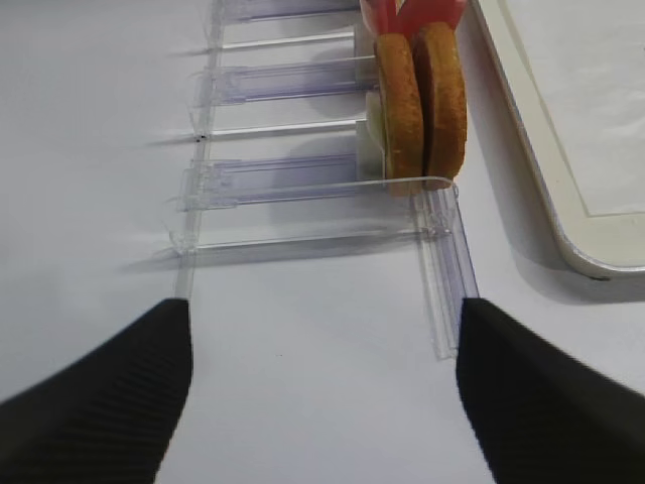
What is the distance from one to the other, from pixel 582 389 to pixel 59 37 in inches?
21.41

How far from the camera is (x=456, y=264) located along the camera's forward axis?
0.312 m

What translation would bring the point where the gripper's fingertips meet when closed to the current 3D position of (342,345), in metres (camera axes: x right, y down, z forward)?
(0.010, 0.046, 0.168)

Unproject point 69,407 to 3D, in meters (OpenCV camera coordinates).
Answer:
(-0.036, 0.027, 0.071)

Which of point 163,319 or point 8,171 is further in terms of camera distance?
point 8,171

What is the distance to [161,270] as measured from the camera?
0.328m

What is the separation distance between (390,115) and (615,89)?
223 millimetres

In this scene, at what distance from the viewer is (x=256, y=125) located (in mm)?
395

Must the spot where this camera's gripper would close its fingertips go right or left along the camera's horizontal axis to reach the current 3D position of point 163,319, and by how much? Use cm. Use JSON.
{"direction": "left", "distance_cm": 3.4}

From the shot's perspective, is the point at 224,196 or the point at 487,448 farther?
the point at 224,196

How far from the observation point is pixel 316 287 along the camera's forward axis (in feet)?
1.020

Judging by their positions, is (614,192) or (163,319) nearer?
(163,319)

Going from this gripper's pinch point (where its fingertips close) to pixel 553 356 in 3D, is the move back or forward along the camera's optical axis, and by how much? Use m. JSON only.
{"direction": "back", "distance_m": 0.032}

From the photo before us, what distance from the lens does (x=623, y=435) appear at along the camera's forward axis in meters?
0.063

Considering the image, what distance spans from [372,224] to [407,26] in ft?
0.507

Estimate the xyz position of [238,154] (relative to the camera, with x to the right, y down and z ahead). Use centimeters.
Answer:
(-6.5, -4.9, 37.9)

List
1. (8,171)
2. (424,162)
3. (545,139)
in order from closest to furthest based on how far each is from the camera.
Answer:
(424,162), (545,139), (8,171)

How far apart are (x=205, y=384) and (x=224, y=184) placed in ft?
0.475

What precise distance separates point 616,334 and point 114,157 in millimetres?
364

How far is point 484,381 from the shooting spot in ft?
0.339

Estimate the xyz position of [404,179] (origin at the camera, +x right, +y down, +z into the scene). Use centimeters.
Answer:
(4.6, -2.2, 28.0)

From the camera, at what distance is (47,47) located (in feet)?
1.566

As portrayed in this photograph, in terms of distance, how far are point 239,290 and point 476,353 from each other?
0.225m

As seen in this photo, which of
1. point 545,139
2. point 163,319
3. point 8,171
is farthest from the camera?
point 8,171

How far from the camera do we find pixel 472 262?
0.313 metres

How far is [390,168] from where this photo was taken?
0.288 meters

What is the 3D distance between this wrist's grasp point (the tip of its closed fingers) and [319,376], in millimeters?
170
